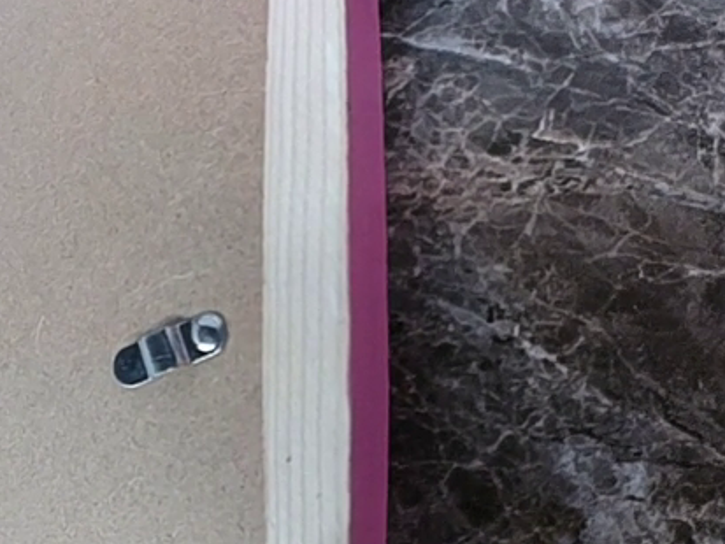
Operator: How far is the surface at (x=643, y=392) from me, looking through this camera? Give it in millimeters. Answer in a sentence.
Robot: From the lens, the surface at (x=643, y=392) is about 89 millimeters away.
Operator: What's the camera's distance to the surface at (x=401, y=318)? Give it in millimeters. Answer in a sentence.
Robot: From the viewpoint of this photo, the surface at (x=401, y=318) is 105 millimeters away.
Operator: i need the depth for the surface at (x=669, y=358)
Give it in millimeters. Answer in a sentence.
Robot: The surface at (x=669, y=358) lies at roughly 88 millimeters from the camera.
Operator: How far is the surface at (x=0, y=143) from me, looking through this camera? Give it in millimeters. Answer in a sentence.
Robot: From the viewpoint of this photo, the surface at (x=0, y=143) is 136 millimeters away.
Operator: Could you tell me how far apart the surface at (x=0, y=143) and the surface at (x=450, y=181) really are? Give it in millimeters. Answer in a sentence.
Robot: Measured point to point, the surface at (x=0, y=143) and the surface at (x=450, y=181) are 115 millimeters apart.
Operator: What depth does the camera see the surface at (x=566, y=508) at? Give it in millimeters. Answer in a sentence.
Robot: From where the picture was taken, the surface at (x=566, y=508) is about 91 millimeters away.
Operator: camera to the surface at (x=450, y=181) distance pls
Give it in millimeters. Answer in a sentence.
Robot: The surface at (x=450, y=181) has a depth from the camera of 105 millimeters.
